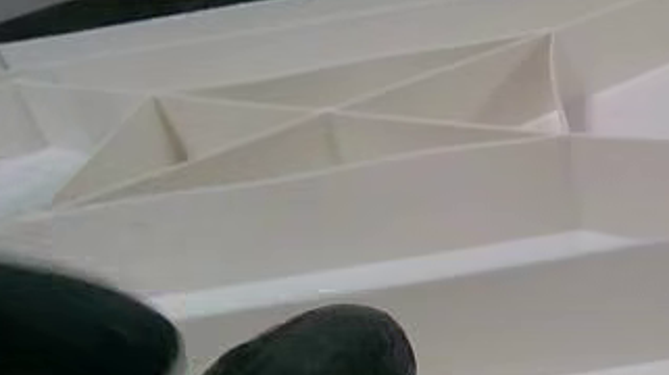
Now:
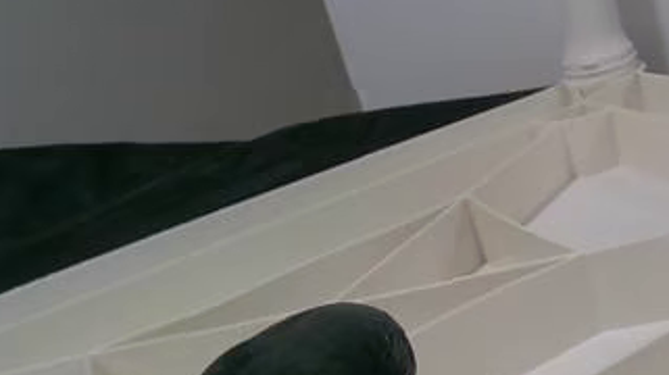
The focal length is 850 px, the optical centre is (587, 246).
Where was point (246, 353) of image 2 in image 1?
on the gripper
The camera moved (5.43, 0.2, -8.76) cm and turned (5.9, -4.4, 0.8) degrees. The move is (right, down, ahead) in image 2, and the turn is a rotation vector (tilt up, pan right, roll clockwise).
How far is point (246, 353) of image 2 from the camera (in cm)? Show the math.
Same point in image 1: it moves with the camera, so can't triangulate
Estimated depth ≈ 8.0 cm
